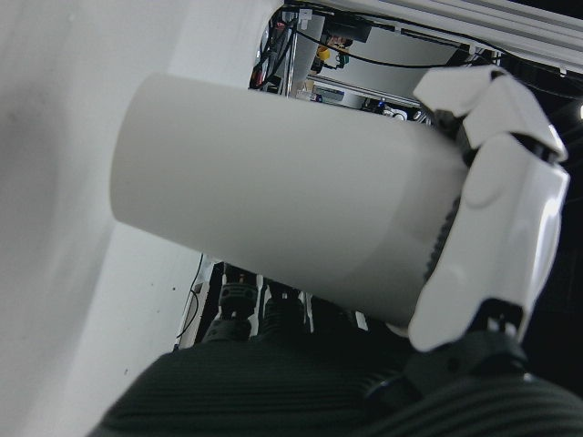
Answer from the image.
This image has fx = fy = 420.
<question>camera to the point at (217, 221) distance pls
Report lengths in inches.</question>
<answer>approximately 4.9 in</answer>
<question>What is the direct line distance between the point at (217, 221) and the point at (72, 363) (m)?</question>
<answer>approximately 0.158 m</answer>
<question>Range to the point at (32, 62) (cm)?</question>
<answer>approximately 13.9 cm</answer>
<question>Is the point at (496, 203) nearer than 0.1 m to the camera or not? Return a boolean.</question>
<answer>true</answer>
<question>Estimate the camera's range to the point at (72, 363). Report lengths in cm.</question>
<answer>approximately 22.5 cm</answer>
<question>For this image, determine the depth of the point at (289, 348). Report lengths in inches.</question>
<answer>approximately 3.6 in</answer>
